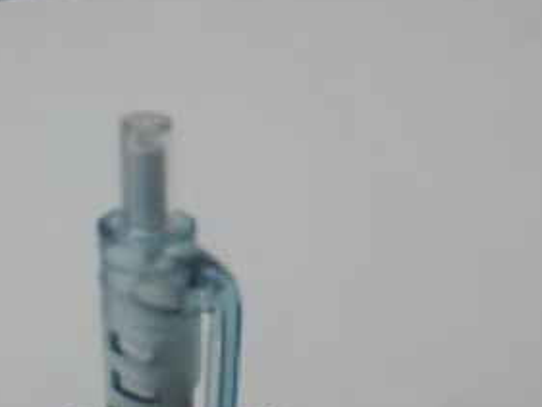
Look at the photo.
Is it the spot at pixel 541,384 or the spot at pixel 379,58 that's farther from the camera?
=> The spot at pixel 379,58.
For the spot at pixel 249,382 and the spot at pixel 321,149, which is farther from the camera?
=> The spot at pixel 321,149.
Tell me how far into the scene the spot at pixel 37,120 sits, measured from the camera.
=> 68.3 centimeters.
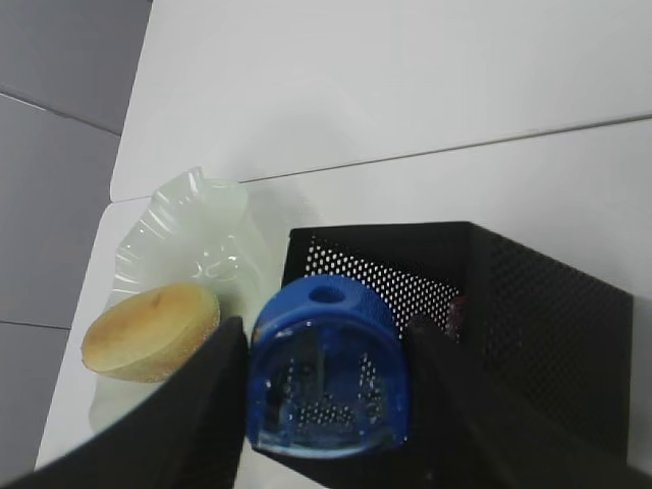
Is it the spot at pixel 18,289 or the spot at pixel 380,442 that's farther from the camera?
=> The spot at pixel 18,289.
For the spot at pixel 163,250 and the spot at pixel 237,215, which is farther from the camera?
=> The spot at pixel 163,250.
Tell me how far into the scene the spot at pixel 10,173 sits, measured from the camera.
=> 89.8 centimeters.
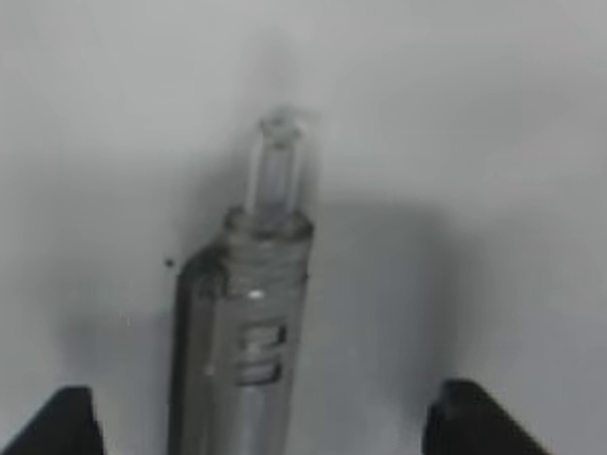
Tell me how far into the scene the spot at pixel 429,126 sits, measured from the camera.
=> 11.3 centimeters.
